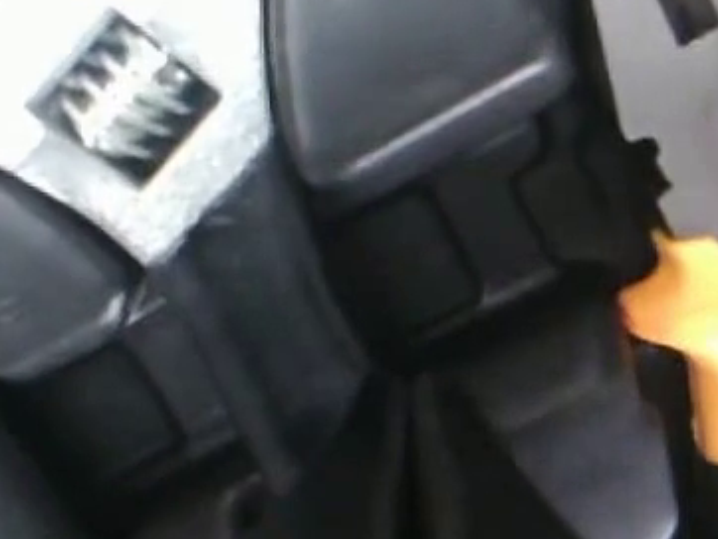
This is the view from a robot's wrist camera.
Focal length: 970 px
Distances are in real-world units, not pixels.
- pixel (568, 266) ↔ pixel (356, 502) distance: 4.0 cm
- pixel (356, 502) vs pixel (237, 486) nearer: pixel (356, 502)
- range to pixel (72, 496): 12.2 cm
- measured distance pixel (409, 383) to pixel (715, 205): 3.9 cm
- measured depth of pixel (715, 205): 10.2 cm
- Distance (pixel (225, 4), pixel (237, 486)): 5.5 cm
